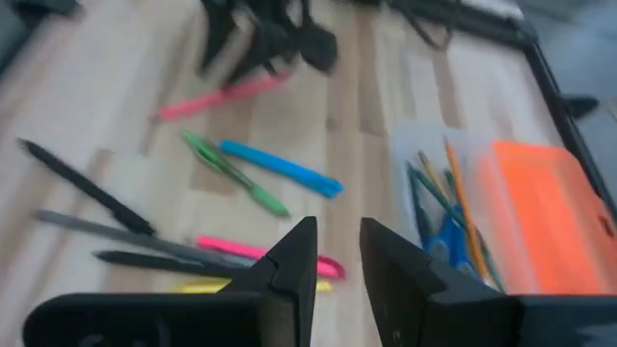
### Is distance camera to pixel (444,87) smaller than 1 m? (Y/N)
Y.

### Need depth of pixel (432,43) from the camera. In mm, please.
531 mm.

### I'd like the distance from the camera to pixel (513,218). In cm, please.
34.7 cm.

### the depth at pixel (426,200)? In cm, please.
36.6 cm.

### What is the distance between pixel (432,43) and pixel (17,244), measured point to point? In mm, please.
590 mm.

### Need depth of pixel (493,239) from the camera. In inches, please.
14.4 in.

